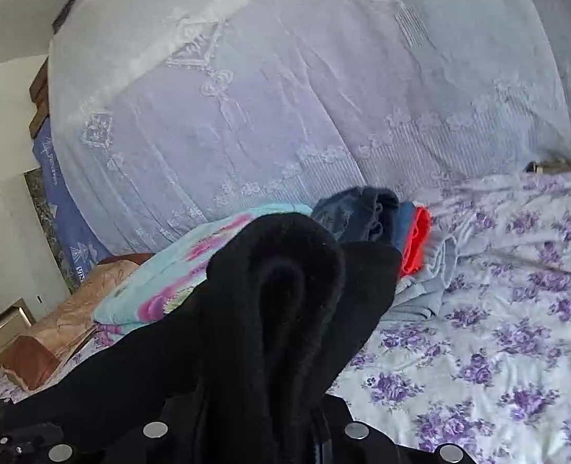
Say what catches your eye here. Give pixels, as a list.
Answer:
- purple-flowered bedspread (540,351)

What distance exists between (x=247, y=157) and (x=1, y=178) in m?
1.534

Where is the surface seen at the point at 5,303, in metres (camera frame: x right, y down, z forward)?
(-1.474, 0.302, 1.164)

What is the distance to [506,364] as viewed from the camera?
26.6cm

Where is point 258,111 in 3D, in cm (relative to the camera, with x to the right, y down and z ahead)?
(-5.5, -27.5, 68.2)

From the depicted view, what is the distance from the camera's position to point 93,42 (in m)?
0.772

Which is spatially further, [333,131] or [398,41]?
[333,131]

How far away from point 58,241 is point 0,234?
0.363 metres

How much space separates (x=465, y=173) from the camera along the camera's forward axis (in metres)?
0.509

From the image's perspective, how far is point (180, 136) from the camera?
0.780m

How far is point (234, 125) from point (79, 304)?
64.3cm

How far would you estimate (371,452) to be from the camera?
0.207 feet

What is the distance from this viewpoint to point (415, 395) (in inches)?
11.16

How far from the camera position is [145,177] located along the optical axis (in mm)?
887

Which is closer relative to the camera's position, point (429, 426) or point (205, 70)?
point (429, 426)

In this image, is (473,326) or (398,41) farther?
(398,41)

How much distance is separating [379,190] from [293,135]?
338 millimetres

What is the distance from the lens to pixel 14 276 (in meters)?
1.236
